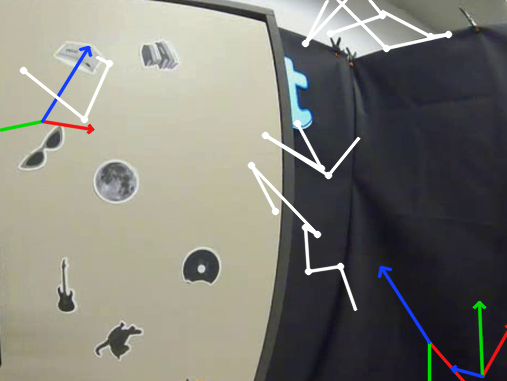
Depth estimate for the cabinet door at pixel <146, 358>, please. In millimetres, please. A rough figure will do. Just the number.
349
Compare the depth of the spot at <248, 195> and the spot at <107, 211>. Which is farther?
spot at <248, 195>
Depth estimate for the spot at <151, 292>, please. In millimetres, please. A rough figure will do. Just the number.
357
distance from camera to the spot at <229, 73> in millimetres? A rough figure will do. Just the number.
407
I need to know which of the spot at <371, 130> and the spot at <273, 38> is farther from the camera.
spot at <371, 130>
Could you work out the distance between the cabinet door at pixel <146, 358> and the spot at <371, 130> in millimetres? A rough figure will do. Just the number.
993
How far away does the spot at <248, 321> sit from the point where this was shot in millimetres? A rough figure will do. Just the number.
393
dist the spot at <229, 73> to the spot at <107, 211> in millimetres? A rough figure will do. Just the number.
232
